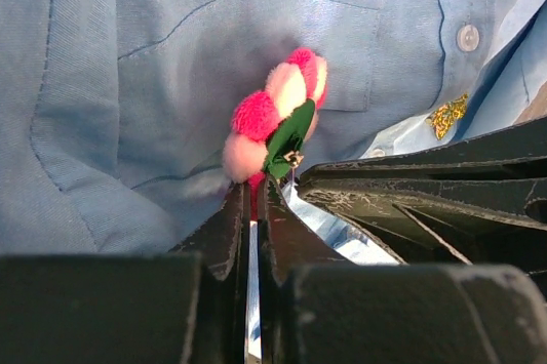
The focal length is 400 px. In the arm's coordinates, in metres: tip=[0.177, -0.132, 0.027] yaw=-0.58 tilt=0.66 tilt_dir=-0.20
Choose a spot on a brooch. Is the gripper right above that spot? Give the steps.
Brooch: at (277, 118)
Where the gripper would land: (223, 154)
Error right in the image ≈ 0.013 m
Error up in the image ≈ 0.023 m
Image right, in the arm's axes = (cos(yaw), sin(yaw)) = (cos(-0.58), sin(-0.58)) = (0.836, -0.548)
Image up, in the arm's axes = (-sin(yaw), cos(yaw)) = (0.548, 0.836)
Move = error right × image right + error up × image up = 0.013 × (0.836, -0.548) + 0.023 × (0.548, 0.836) = (0.023, 0.012) m
New position = tip + move = (0.177, -0.132) + (0.023, 0.012) = (0.200, -0.120) m
Distance to move = √(0.023² + 0.012²) = 0.026 m
Lined up (within 0.02 m)? 0.026 ≥ 0.02, so no
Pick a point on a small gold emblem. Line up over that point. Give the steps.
Small gold emblem: at (447, 115)
Where the gripper would land: (223, 154)
Error right in the image ≈ 0.166 m
Error up in the image ≈ -0.045 m (as if seen from straight overhead; perspective puts the point's pixel above the landing spot)
Image right, in the arm's axes = (cos(yaw), sin(yaw)) = (cos(-0.58), sin(-0.58)) = (0.836, -0.548)
Image up, in the arm's axes = (-sin(yaw), cos(yaw)) = (0.548, 0.836)
Move = error right × image right + error up × image up = 0.166 × (0.836, -0.548) + (-0.045) × (0.548, 0.836) = (0.114, -0.129) m
New position = tip + move = (0.177, -0.132) + (0.114, -0.129) = (0.291, -0.261) m
Distance to move = √(0.114² + (-0.129)²) = 0.172 m
Lined up already (within 0.02 m)? 0.172 ≥ 0.02, so no
